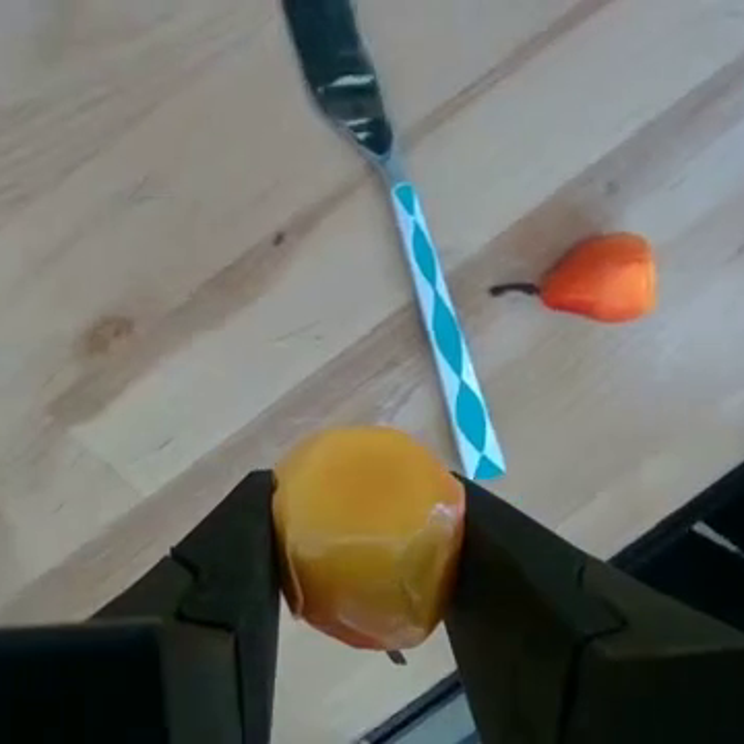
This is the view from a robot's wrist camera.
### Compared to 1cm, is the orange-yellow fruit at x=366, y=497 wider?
Yes

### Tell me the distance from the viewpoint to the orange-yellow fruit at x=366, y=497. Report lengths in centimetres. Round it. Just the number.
8

